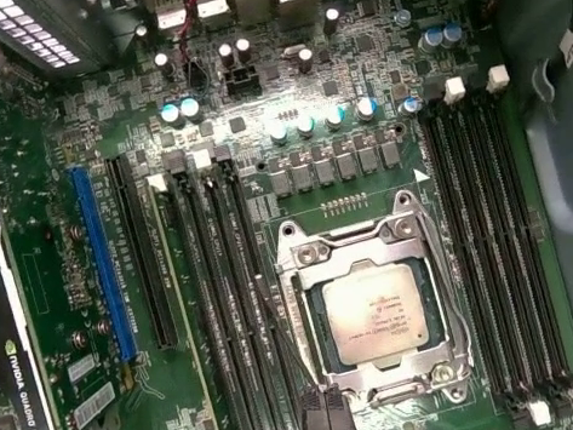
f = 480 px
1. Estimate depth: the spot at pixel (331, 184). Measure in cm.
about 22.5 cm
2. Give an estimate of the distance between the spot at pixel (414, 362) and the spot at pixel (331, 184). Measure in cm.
about 9.0 cm
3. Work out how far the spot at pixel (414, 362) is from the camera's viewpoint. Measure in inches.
about 8.4 in
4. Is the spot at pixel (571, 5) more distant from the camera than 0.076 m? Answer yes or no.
yes
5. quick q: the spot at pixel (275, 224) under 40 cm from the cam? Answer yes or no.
yes
